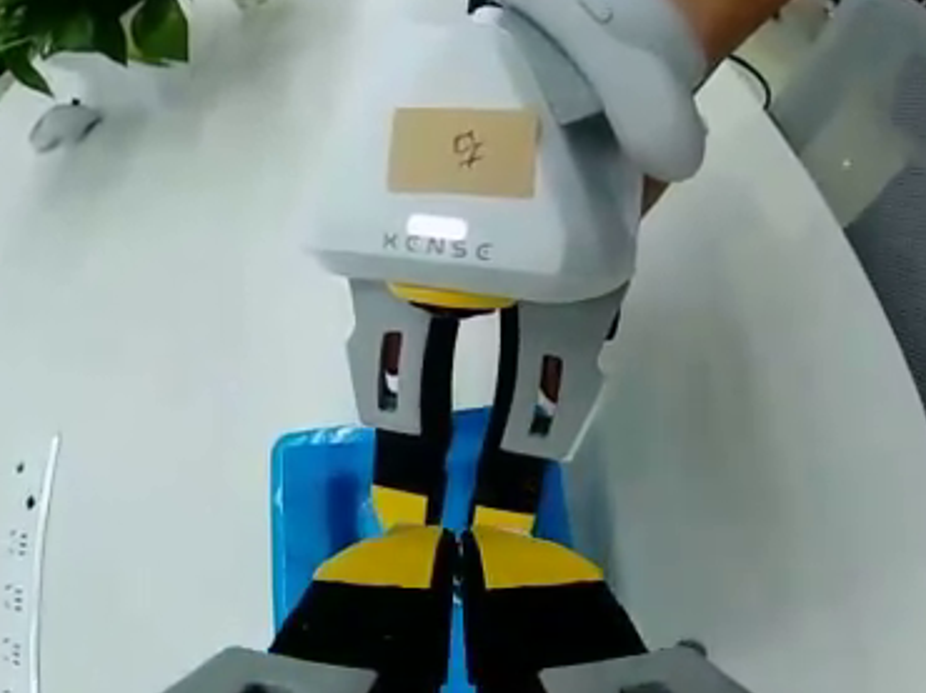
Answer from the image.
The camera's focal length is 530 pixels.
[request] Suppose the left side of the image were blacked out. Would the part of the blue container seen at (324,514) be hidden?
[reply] Yes.
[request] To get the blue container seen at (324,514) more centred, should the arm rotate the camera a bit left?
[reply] Yes.
